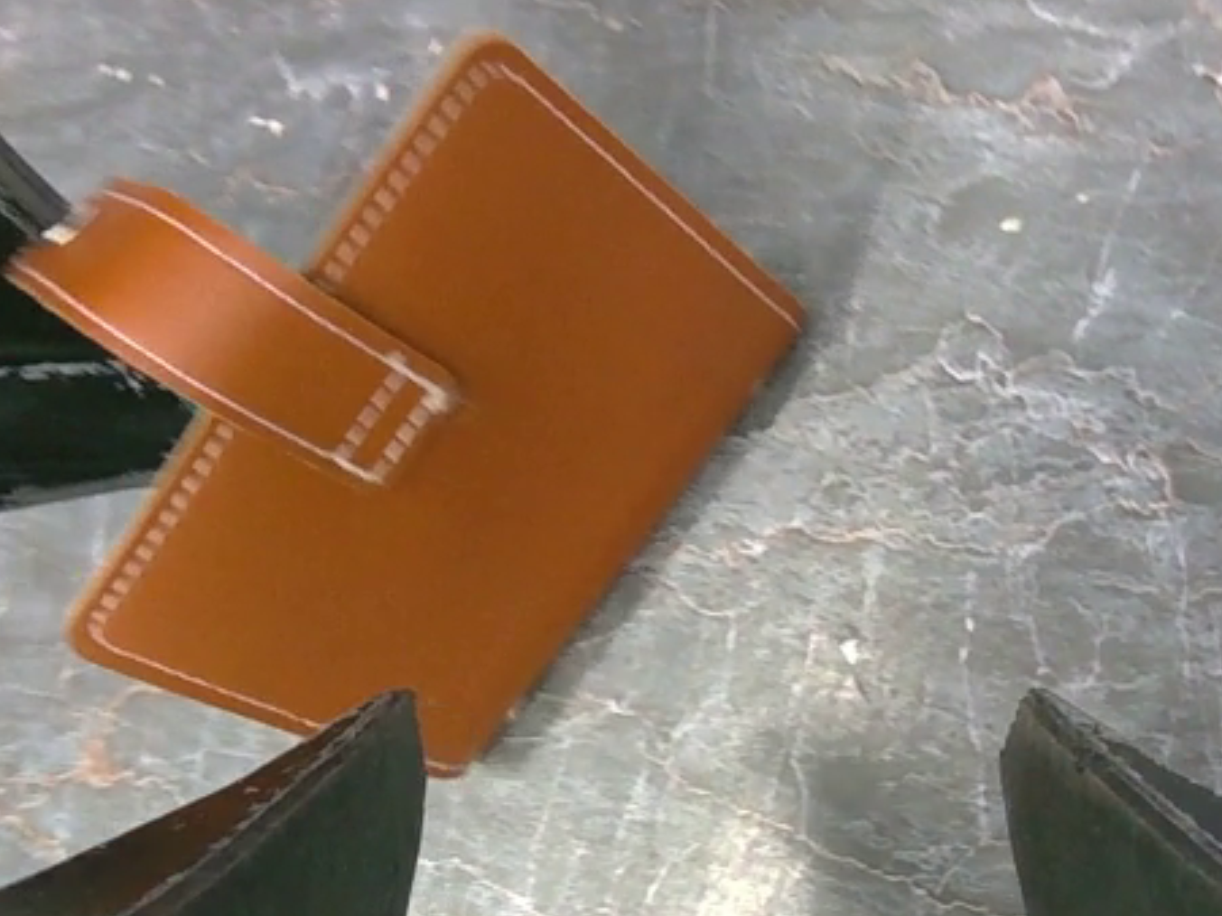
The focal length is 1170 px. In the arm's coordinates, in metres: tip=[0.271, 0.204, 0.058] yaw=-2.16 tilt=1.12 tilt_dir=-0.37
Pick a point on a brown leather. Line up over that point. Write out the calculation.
Brown leather: pixel (527, 326)
Where the gripper would land: (838, 733)
Error right in the picture ≈ -0.029 m
Error up in the picture ≈ 0.058 m
Picture right, in the arm's axes = (cos(yaw), sin(yaw)) = (cos(-2.16), sin(-2.16)) = (-0.556, -0.831)
Picture up, in the arm's axes = (-sin(yaw), cos(yaw)) = (0.831, -0.556)
Move = error right * picture right + error up * picture up = -0.029 * (-0.556, -0.831) + 0.058 * (0.831, -0.556) = (0.064, -0.008) m
Goal = tip + move = (0.271, 0.204) + (0.064, -0.008) = (0.335, 0.196) m
Length of the move = sqrt(0.064^2 + (-0.008)^2) = 0.064 m
Lined up before moving (within 0.02 m)? 0.064 >= 0.02, so no
